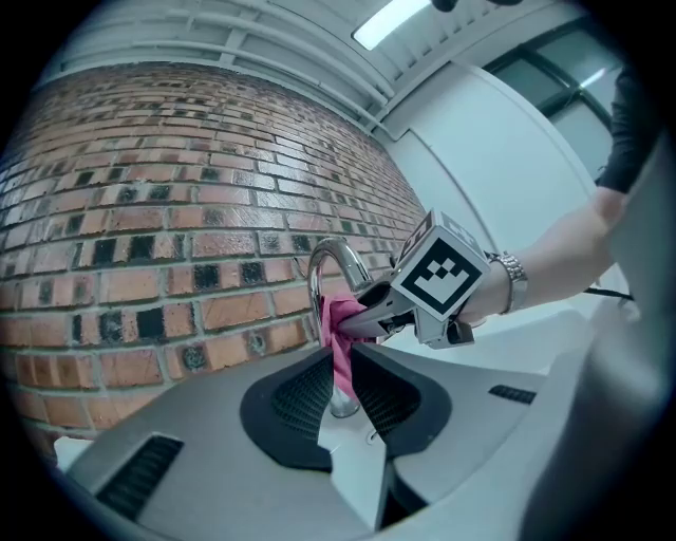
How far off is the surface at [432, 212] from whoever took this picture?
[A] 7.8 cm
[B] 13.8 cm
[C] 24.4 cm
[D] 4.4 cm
[B] 13.8 cm
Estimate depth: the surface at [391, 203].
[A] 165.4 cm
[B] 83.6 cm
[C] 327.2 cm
[B] 83.6 cm
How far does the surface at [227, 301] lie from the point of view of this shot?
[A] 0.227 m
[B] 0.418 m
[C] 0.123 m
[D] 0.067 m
[A] 0.227 m
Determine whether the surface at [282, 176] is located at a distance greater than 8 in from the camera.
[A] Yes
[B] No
[A] Yes
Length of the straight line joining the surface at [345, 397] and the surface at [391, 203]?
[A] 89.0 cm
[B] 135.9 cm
[A] 89.0 cm
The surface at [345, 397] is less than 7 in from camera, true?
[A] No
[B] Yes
[A] No
